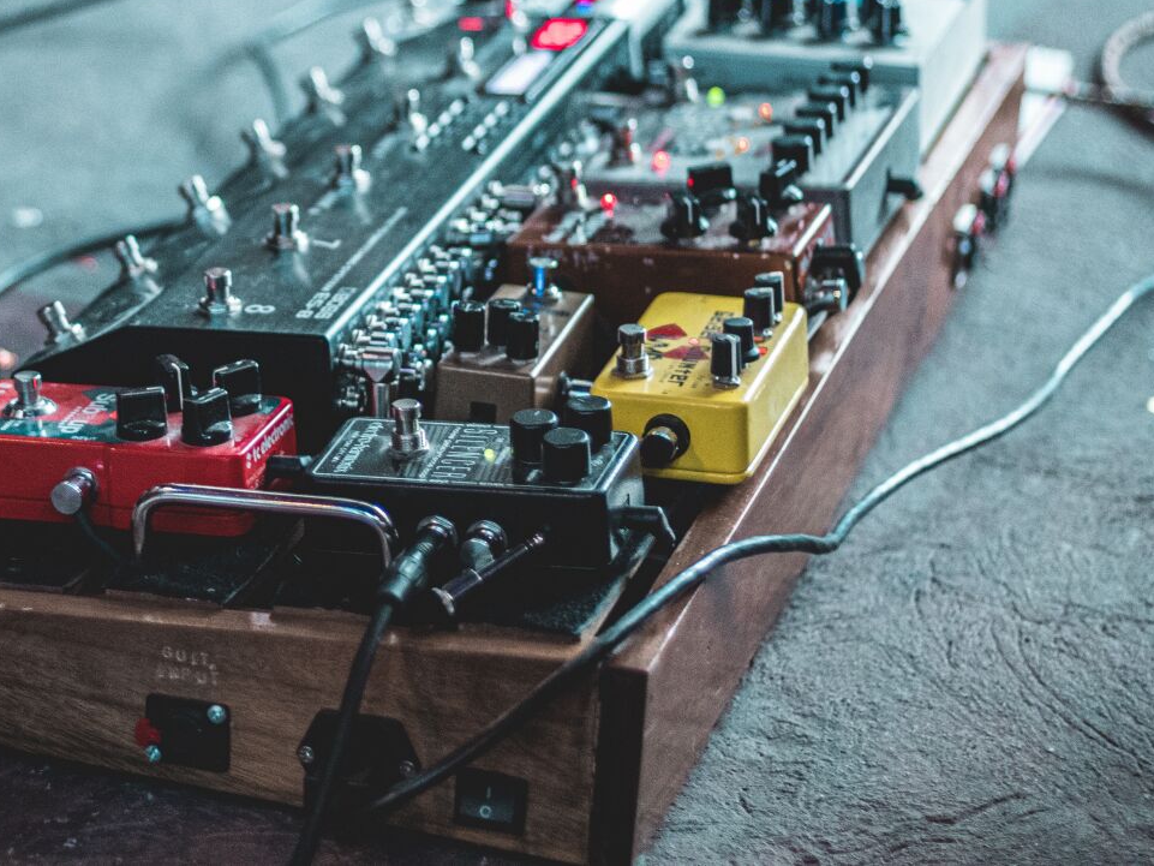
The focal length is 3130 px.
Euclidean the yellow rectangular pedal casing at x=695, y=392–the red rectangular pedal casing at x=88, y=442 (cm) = 21.5
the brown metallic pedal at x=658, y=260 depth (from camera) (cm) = 120.4
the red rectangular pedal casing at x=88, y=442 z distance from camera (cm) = 109.2
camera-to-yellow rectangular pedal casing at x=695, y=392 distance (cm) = 110.3
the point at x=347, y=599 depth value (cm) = 105.3
